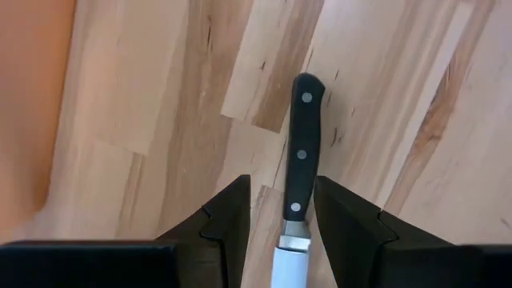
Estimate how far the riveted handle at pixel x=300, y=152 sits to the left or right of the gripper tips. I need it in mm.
18 mm right
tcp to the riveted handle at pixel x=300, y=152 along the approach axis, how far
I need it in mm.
Approximately 63 mm
